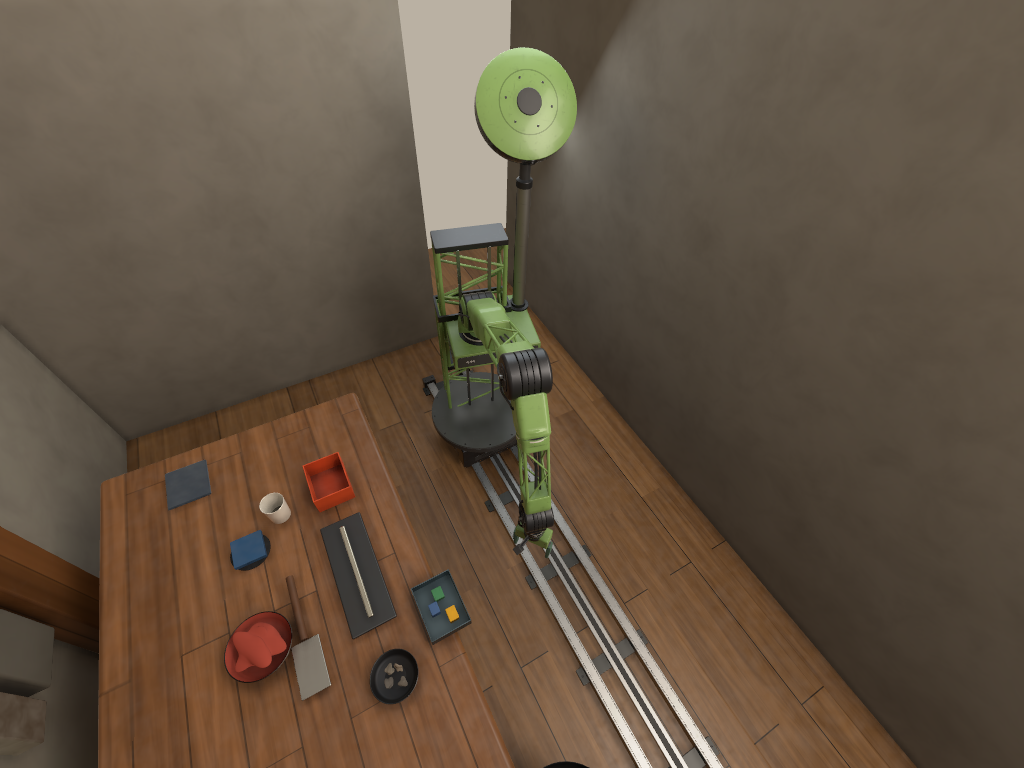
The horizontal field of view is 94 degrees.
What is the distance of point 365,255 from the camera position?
2.46 meters

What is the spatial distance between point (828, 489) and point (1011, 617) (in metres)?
0.52

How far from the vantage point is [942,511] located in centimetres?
134.8

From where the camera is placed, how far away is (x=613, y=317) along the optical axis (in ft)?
8.08

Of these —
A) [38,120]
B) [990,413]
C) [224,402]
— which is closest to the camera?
[990,413]

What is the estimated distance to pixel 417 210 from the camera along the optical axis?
2430 mm

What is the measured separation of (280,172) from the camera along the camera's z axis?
2.00 meters

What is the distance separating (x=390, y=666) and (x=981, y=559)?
5.367 feet

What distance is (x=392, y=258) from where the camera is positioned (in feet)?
8.38

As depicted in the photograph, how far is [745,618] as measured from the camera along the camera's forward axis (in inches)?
81.04

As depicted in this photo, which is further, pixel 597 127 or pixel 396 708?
pixel 597 127

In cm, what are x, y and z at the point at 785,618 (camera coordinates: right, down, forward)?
(119.0, 102.0, 206.3)

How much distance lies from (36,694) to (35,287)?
1.46 metres

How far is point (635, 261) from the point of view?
2.15 m

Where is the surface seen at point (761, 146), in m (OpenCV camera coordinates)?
(0.759, -0.723, 1.443)

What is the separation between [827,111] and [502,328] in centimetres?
104.1

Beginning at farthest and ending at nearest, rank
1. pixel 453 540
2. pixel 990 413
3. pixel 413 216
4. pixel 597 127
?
pixel 413 216 → pixel 453 540 → pixel 597 127 → pixel 990 413

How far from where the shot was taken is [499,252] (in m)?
1.92

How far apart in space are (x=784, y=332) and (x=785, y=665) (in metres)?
1.39

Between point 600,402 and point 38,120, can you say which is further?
point 600,402

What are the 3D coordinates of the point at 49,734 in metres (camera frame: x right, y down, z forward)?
(-1.352, 1.024, 1.386)

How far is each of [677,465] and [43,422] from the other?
2.80 m

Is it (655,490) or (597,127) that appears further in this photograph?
(655,490)
